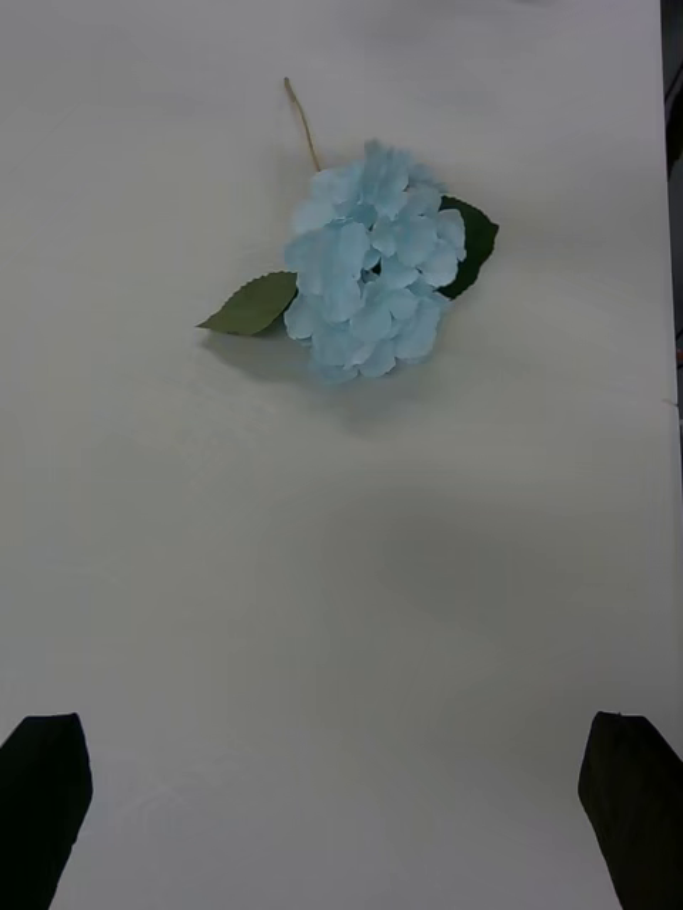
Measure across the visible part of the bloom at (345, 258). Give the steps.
Real span: about 10.1 cm
Edge pixels: (292, 241), (437, 290)
Span in the image = sqrt((437 - 292)^2 + (290 - 241)^2) = 153 px
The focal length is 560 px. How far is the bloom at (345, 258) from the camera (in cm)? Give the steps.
Depth = focal length * real span / span in the image = 560 * 10.1 / 153 = 37.0 cm
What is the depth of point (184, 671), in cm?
34.3
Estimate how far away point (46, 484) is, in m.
0.37
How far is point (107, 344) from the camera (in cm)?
40.5
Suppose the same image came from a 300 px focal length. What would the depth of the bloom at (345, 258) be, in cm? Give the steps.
Depth = focal length * real span / span in the image = 300 * 10.1 / 153 = 19.8 cm
